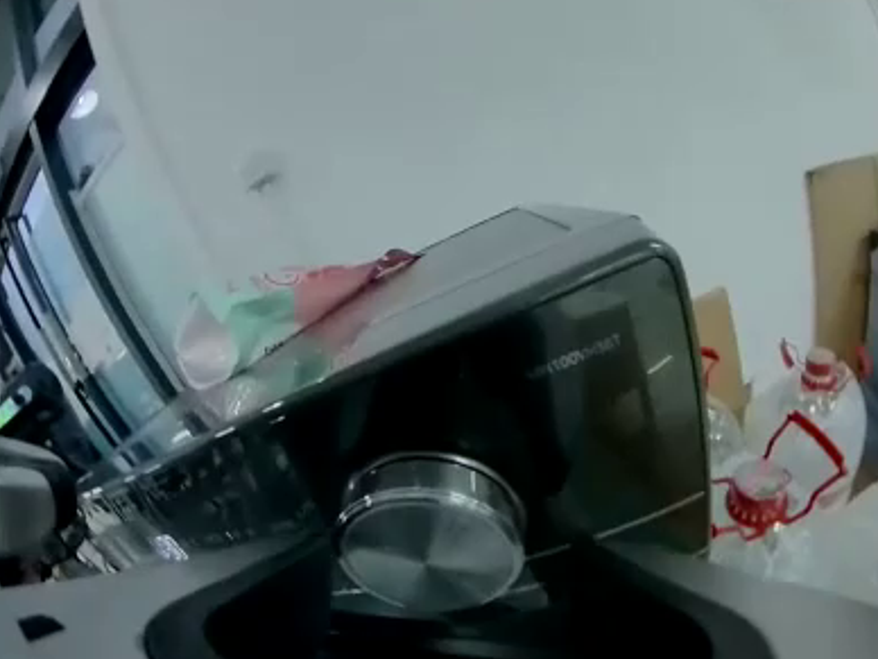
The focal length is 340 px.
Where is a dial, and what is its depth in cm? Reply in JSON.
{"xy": [431, 528], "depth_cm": 7.2}
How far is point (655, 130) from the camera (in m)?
0.584
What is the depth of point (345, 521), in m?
0.075
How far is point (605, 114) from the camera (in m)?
0.588
